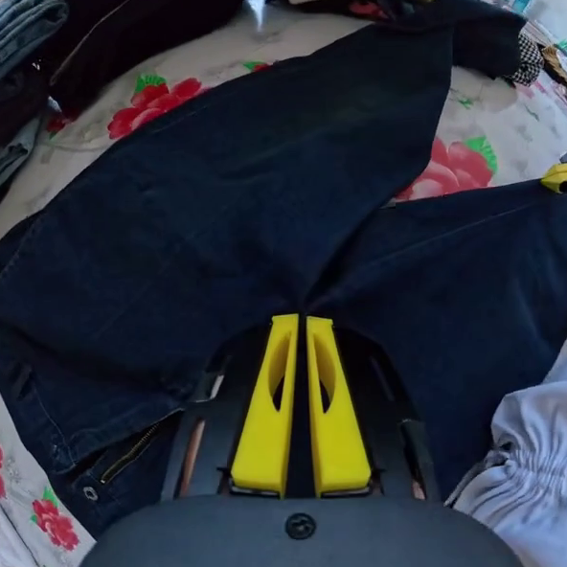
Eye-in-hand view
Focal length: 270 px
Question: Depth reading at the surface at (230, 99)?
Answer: 35.1 cm

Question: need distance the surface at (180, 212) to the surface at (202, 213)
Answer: 2.7 cm

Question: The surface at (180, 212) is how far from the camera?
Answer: 29.7 cm

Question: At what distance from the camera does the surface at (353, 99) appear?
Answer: 35.2 cm

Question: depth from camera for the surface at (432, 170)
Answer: 33.9 cm

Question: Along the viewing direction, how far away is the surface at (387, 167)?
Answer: 33.2 cm

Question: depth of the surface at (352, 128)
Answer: 34.1 cm

